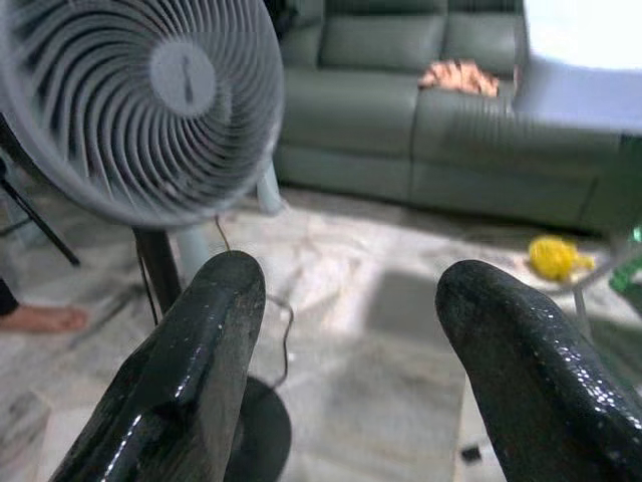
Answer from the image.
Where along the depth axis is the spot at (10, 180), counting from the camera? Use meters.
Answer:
1.129 m
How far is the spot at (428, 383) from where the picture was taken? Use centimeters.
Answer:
90.6 cm
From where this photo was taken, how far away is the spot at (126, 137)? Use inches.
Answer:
12.8 in
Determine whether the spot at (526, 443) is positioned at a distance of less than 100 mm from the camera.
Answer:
yes
